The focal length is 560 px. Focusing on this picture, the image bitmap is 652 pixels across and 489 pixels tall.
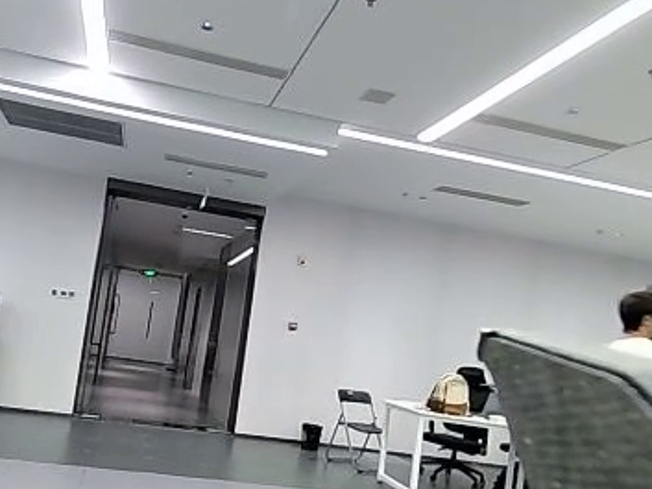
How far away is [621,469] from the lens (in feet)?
0.211

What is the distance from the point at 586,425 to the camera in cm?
7.0

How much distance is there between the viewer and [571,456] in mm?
72

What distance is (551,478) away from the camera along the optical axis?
75 mm

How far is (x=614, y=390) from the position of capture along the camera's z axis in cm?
6.6

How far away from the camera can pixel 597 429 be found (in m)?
0.068
